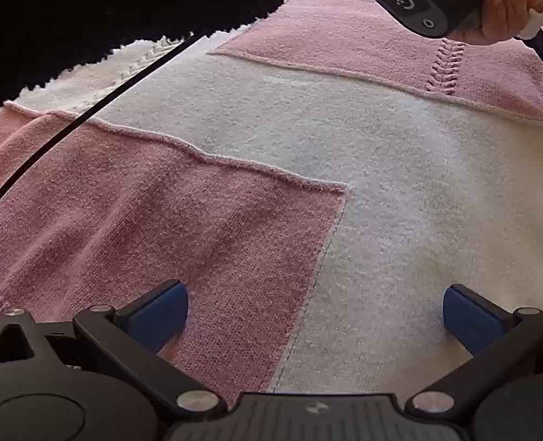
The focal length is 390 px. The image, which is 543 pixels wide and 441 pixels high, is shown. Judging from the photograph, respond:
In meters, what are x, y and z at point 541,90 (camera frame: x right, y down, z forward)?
(0.204, -0.097, 0.242)

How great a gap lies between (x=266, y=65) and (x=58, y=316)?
0.213 meters

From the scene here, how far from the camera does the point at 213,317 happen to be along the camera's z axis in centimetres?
15.3

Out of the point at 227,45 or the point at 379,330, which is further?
the point at 227,45

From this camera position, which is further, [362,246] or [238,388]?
[362,246]

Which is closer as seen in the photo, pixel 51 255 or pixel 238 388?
pixel 238 388

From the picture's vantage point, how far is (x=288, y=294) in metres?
0.158

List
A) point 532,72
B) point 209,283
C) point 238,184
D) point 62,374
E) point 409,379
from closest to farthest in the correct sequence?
point 62,374
point 409,379
point 209,283
point 238,184
point 532,72

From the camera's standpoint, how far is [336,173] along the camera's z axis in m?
0.198

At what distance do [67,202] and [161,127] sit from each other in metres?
0.072

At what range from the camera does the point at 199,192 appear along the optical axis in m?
0.196

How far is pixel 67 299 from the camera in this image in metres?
0.160

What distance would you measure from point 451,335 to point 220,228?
0.356 feet

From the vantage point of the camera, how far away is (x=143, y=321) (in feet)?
0.342

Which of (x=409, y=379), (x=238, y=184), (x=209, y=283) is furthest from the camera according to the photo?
(x=238, y=184)

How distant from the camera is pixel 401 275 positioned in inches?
6.20

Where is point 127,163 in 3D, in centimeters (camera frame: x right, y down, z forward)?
(-8.2, -3.1, 21.5)

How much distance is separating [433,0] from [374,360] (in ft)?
0.462

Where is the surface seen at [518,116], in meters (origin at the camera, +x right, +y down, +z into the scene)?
(0.158, -0.066, 0.216)

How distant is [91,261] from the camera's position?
172mm

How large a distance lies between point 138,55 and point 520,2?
287mm

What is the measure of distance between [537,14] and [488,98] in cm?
9.4

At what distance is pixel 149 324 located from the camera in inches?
4.22
